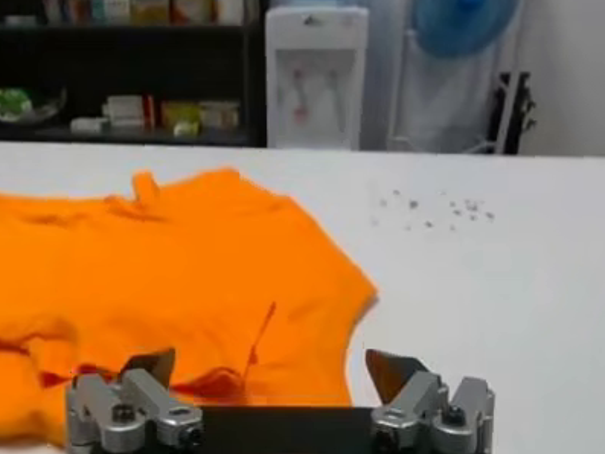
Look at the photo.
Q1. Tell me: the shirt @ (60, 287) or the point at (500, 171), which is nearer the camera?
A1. shirt @ (60, 287)

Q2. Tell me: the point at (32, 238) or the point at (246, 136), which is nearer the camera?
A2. point at (32, 238)

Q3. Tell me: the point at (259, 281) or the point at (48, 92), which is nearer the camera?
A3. point at (259, 281)

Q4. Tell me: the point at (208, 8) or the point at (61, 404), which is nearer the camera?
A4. point at (61, 404)

